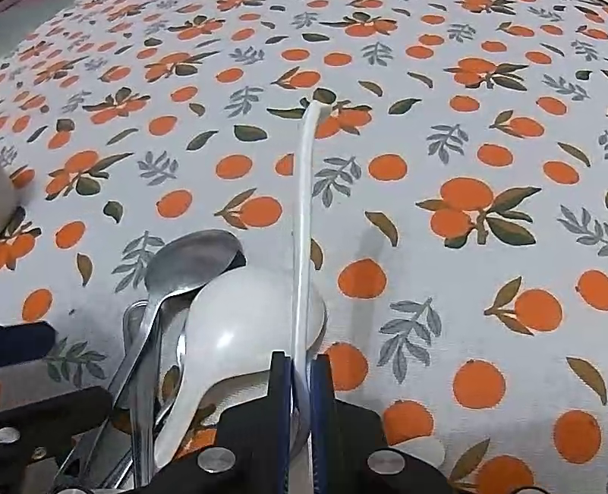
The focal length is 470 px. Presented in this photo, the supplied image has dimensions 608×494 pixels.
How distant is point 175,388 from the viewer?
7.14 inches

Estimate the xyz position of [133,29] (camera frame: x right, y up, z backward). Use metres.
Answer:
(-0.185, 0.237, -0.447)

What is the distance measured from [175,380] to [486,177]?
18.3 centimetres

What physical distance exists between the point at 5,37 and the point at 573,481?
0.840 m

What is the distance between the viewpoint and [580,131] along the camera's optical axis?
249 mm

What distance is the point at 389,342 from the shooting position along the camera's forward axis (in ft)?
0.600

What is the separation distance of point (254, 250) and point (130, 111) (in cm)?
18.0

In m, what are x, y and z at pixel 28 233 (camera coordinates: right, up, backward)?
(-0.173, 0.009, -0.259)

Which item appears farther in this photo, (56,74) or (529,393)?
(56,74)

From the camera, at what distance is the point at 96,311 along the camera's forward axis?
0.213 m

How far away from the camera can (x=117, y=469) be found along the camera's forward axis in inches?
6.30

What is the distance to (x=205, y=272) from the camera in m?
0.209

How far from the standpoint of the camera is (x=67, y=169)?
0.294 metres

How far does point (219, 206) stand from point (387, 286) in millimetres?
101

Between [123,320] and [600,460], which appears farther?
[123,320]

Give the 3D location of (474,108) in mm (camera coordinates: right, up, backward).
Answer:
(107, 88, -273)

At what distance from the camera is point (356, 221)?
0.226 meters

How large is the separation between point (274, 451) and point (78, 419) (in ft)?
0.323

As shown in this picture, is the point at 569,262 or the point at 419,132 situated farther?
the point at 419,132

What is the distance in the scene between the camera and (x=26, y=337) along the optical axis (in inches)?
6.83

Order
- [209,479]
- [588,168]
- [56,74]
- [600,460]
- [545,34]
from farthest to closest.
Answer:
[56,74], [545,34], [588,168], [600,460], [209,479]

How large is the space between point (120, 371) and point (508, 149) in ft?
0.761

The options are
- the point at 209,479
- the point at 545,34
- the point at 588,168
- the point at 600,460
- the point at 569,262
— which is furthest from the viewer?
the point at 545,34
